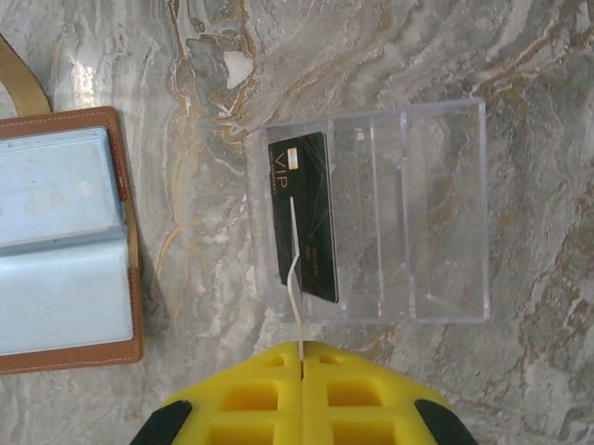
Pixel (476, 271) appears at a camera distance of 22.9cm.
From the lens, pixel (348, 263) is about 23.1cm away.
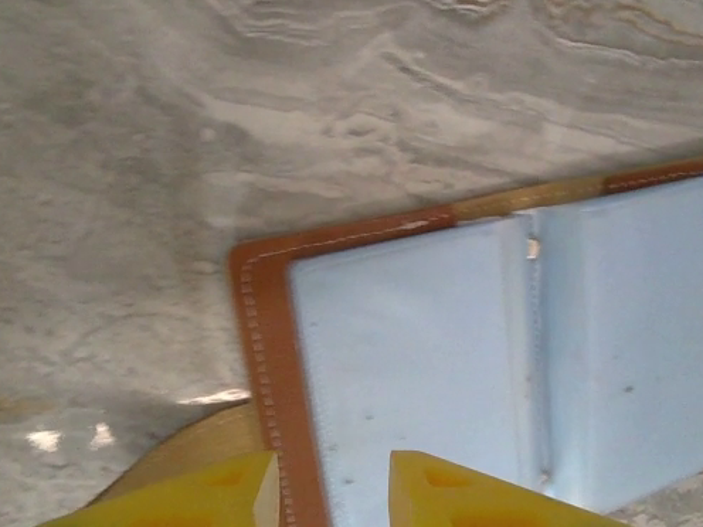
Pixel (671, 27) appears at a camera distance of 15.1cm.
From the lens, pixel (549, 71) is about 14.4cm away.
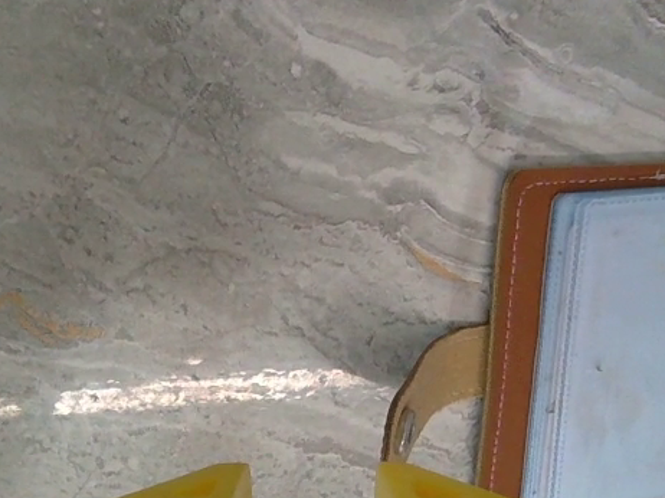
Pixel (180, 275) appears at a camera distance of 12.7cm.
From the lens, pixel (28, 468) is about 12.7cm away.
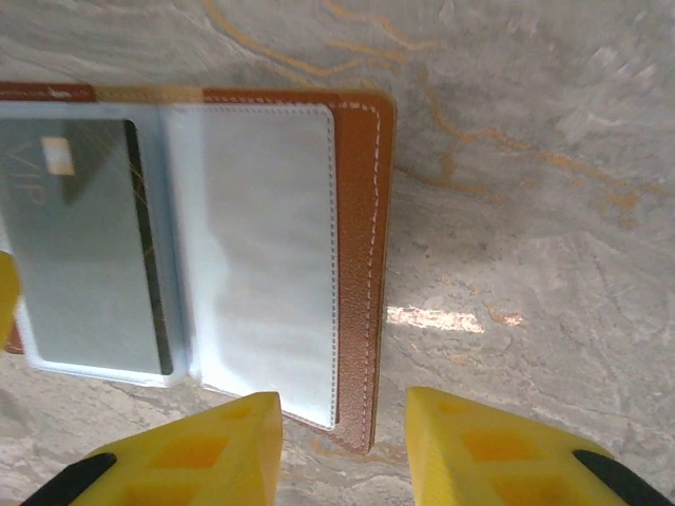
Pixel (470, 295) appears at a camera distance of 13.3cm.
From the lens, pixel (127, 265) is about 12.9cm away.
